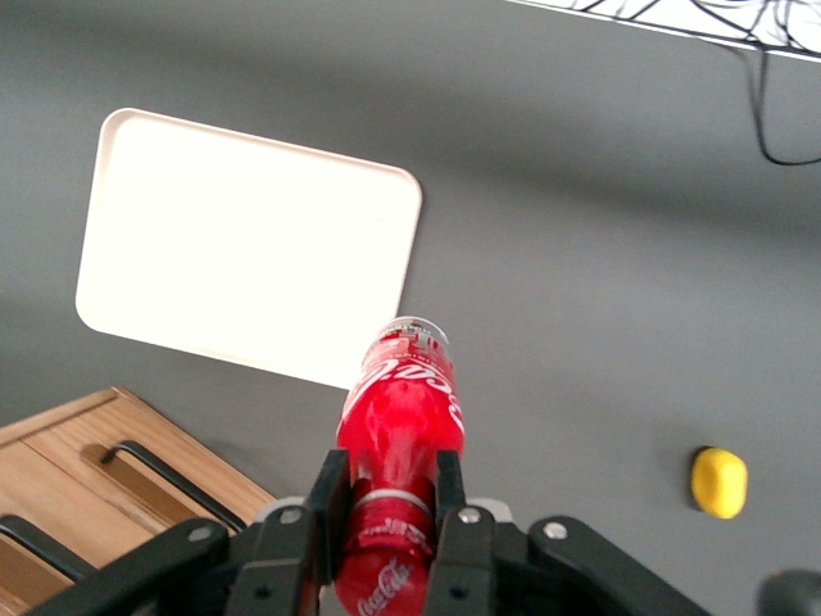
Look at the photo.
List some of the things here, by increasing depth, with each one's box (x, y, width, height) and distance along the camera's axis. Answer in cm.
wooden drawer box: [0, 388, 273, 227]; 42.2 cm
yellow object: [691, 448, 57, 72]; 56.5 cm
white rectangular tray: [76, 109, 346, 280]; 58.3 cm

